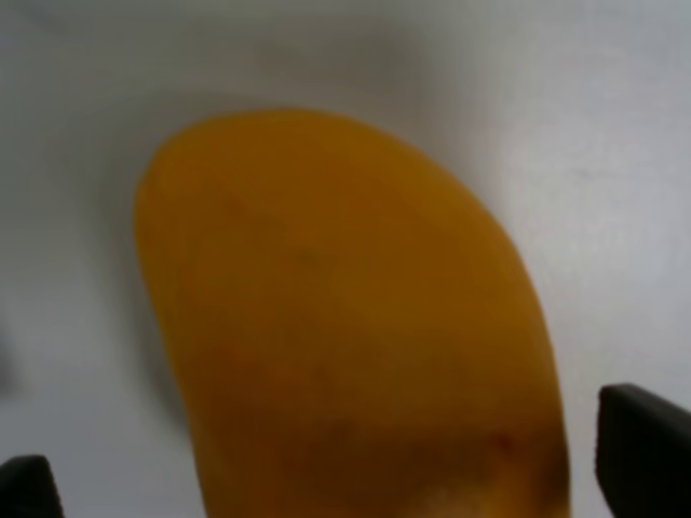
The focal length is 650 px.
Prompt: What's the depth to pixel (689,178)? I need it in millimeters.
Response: In camera coordinates, pixel (689,178) has a depth of 135 millimeters.

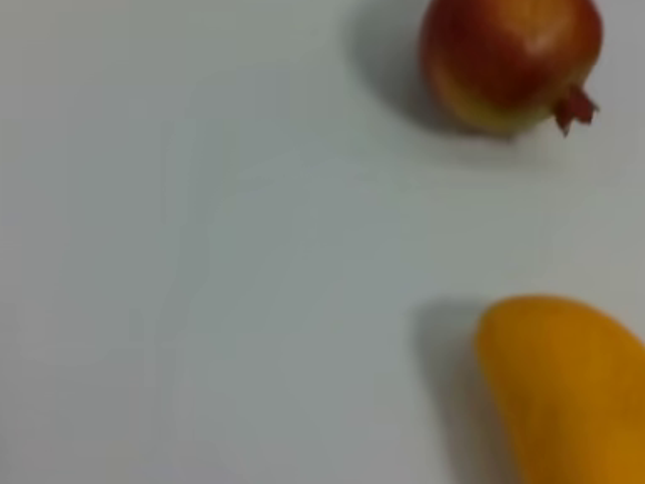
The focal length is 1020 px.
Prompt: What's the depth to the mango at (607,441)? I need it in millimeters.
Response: In camera coordinates, the mango at (607,441) has a depth of 298 millimeters.

